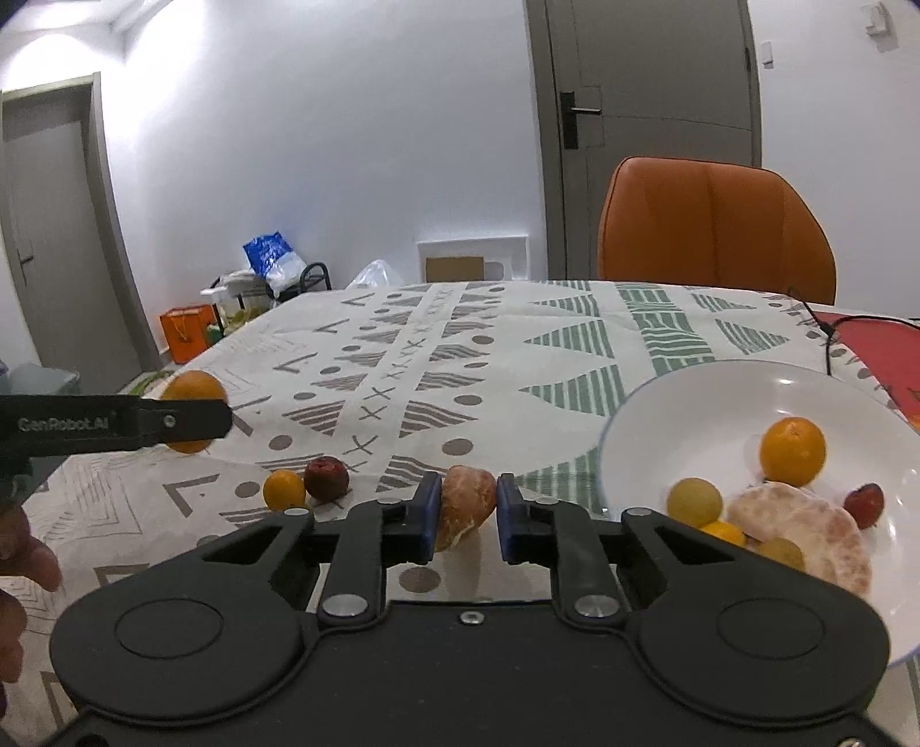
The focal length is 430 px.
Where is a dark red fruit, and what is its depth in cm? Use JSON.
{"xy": [324, 476], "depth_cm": 22.1}
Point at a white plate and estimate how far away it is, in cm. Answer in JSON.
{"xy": [697, 421], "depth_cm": 22.0}
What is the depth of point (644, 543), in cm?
7.4
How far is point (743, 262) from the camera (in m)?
0.651
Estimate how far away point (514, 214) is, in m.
1.607
